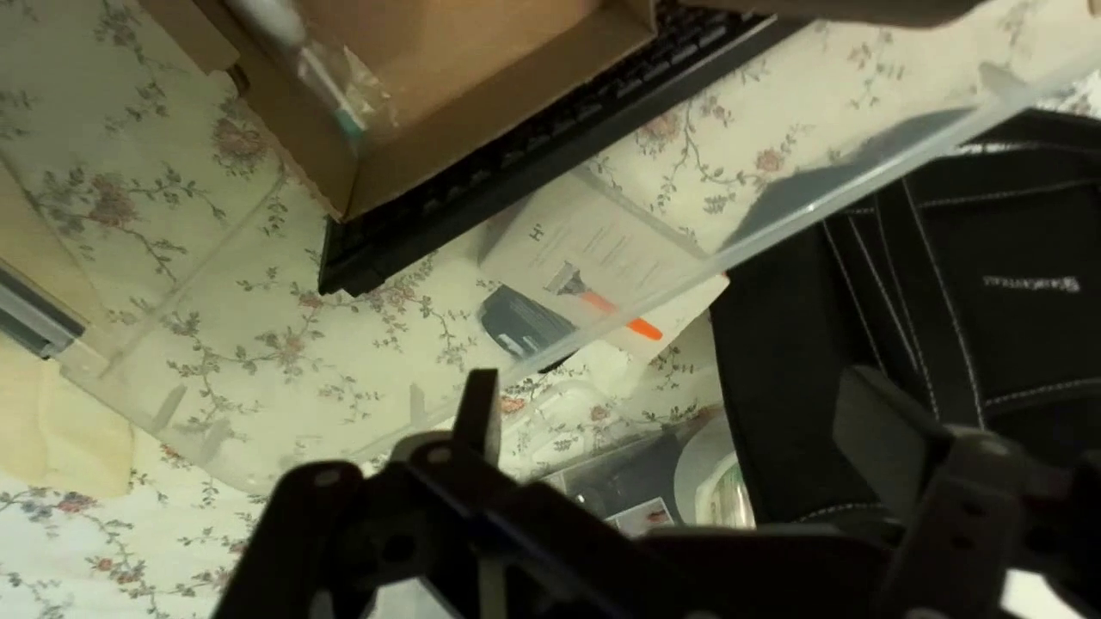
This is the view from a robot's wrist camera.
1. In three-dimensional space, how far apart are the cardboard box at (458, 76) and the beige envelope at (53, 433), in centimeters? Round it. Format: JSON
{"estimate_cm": 51}
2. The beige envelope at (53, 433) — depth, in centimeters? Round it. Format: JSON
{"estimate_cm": 60}
